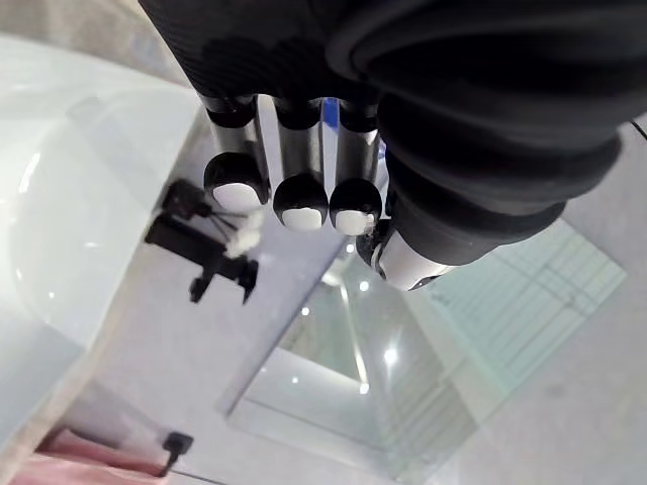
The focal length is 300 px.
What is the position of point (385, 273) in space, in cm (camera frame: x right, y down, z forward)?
(1.9, 0.8, 11.3)

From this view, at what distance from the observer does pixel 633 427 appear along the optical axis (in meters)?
1.07

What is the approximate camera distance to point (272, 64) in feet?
0.24

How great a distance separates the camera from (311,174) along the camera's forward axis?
0.12 m

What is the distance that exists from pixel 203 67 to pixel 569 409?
1327 millimetres

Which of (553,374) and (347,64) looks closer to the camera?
(347,64)

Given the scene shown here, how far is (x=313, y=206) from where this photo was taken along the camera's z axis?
0.12m

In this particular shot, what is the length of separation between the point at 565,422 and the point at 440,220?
1324 millimetres

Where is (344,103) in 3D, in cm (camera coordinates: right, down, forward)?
(0.3, -4.8, 10.0)

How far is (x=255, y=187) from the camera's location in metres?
0.11

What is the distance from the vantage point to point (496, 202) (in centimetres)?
6.0

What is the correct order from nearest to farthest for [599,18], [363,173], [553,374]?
1. [599,18]
2. [363,173]
3. [553,374]

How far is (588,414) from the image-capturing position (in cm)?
100.9

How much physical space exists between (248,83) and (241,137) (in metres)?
0.03

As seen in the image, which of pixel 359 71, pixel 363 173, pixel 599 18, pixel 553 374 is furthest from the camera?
pixel 553 374

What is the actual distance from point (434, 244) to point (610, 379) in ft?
4.21

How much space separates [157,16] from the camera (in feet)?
0.21

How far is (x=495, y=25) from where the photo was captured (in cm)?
4.3

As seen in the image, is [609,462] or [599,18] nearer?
[599,18]

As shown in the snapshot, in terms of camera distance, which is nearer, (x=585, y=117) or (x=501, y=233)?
(x=585, y=117)

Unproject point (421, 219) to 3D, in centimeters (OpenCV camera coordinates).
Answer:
(2.2, -0.8, 7.7)

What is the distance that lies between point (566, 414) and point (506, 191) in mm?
1305

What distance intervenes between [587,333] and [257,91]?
1129 millimetres
